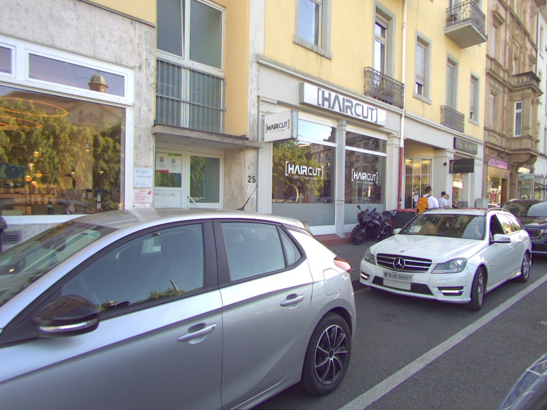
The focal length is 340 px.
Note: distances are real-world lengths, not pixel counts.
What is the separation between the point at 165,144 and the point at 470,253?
19.6 feet

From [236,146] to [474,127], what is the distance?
47.8 feet

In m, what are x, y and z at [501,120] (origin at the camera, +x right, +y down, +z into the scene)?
(13.30, -4.77, 20.15)

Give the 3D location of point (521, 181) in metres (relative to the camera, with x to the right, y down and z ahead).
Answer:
(16.52, -1.50, 23.13)

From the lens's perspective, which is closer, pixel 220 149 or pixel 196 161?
pixel 220 149

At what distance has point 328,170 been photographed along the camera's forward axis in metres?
10.3

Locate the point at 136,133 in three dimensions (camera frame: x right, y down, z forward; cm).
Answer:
(-245, -123, 599)

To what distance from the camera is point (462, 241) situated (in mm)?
5322

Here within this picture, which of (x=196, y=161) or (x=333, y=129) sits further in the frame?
(x=333, y=129)

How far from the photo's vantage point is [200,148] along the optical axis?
25.8 ft

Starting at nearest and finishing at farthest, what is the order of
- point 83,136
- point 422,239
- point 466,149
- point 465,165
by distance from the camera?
point 422,239, point 83,136, point 465,165, point 466,149

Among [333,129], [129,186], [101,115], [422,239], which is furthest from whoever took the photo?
[333,129]

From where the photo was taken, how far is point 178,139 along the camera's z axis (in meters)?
7.11

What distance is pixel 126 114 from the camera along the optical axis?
5760 millimetres

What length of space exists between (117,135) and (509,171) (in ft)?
75.1

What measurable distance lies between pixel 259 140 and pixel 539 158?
28237 mm

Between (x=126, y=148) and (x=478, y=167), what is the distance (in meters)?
17.9

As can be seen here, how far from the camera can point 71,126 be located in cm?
986

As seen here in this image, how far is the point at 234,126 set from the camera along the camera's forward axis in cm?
796

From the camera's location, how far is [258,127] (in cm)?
795

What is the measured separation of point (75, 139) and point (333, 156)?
24.7ft

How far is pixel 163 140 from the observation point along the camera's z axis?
23.5 feet
